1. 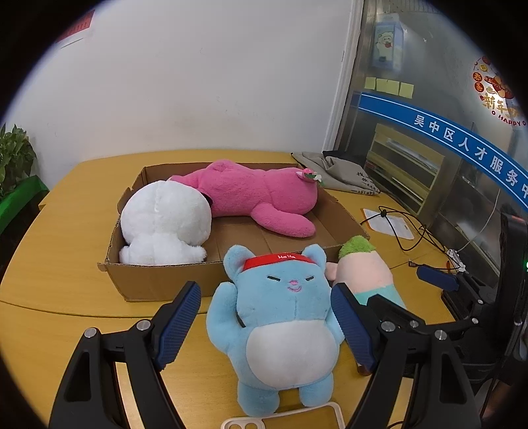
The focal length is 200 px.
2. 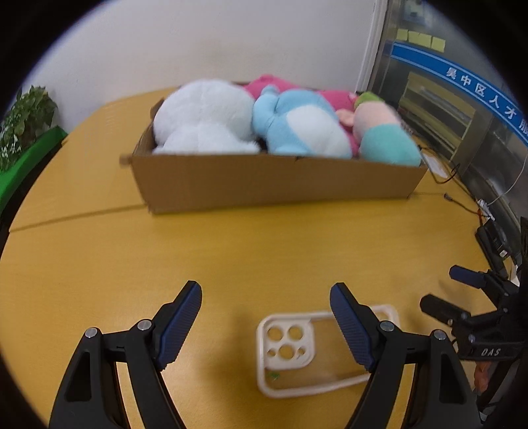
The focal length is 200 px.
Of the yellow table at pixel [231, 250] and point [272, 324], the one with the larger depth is the yellow table at pixel [231, 250].
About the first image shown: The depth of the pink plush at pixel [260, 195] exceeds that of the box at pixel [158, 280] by 183 mm.
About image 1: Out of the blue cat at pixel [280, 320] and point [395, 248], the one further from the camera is point [395, 248].
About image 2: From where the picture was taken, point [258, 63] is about 681 mm away.
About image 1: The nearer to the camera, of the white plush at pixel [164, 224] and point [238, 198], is the white plush at pixel [164, 224].
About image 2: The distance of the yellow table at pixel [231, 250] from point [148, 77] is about 926 mm.
